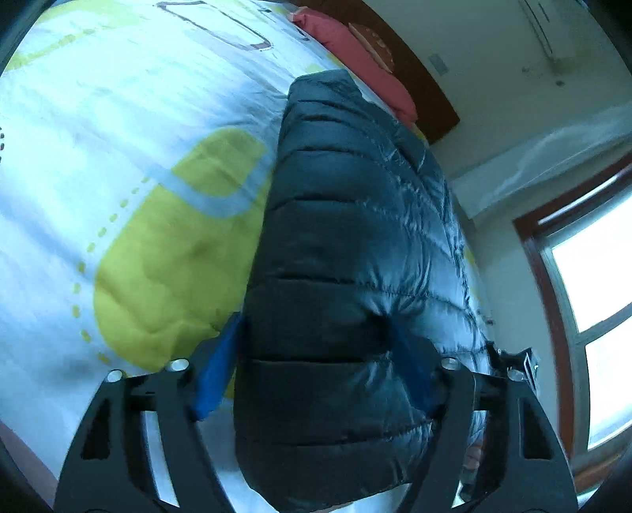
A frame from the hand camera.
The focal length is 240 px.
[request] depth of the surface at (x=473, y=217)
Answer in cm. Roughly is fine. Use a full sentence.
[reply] From where the picture was taken, the surface at (x=473, y=217) is about 91 cm away.
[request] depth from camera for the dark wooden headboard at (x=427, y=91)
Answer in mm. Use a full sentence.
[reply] The dark wooden headboard at (x=427, y=91) is at a depth of 1253 mm.
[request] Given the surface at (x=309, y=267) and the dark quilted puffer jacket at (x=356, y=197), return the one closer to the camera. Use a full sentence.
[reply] Depth-wise, of the surface at (x=309, y=267) and the dark quilted puffer jacket at (x=356, y=197), the nearer is the surface at (x=309, y=267).
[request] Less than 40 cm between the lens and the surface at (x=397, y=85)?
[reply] no
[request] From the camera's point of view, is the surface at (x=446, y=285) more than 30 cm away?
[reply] no
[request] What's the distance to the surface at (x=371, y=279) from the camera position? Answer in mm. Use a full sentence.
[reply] The surface at (x=371, y=279) is at a depth of 116 mm.
